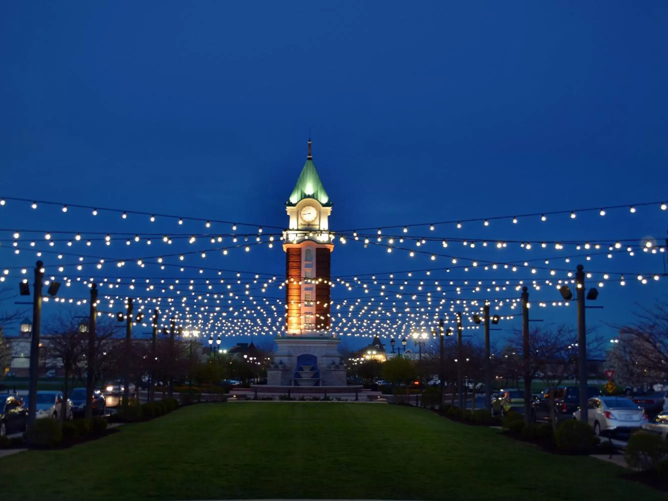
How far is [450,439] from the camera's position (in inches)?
1042

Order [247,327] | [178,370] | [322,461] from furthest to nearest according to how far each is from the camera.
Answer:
[247,327], [178,370], [322,461]

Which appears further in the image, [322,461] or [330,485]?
[322,461]

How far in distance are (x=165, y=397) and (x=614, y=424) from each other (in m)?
30.1

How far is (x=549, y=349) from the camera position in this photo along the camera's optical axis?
28.8m

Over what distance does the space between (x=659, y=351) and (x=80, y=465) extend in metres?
13.5

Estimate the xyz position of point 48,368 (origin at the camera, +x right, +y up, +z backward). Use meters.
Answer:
(-14.18, -5.89, -40.45)

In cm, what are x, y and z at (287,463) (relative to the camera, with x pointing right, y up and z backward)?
(-111, -516, -1970)

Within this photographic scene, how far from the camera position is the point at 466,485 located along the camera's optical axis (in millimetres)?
16572

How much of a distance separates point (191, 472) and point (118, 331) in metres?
19.0

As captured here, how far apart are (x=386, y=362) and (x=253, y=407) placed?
79.9 ft

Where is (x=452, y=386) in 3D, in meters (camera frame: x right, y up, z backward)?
(7.64, -8.81, -52.68)

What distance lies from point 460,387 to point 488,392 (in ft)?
18.9

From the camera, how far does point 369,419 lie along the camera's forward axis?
36505mm

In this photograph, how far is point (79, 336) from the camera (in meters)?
28.9

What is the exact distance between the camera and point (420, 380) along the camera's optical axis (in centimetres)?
7115

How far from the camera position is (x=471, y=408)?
179ft

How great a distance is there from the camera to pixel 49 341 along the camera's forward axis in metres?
31.0

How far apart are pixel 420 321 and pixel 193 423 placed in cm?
3015

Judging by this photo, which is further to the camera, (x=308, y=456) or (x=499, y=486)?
(x=308, y=456)

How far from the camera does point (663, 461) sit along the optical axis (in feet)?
55.2

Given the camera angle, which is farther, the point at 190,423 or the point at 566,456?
the point at 190,423

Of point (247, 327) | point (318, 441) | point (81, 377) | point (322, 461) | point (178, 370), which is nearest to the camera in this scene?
point (322, 461)
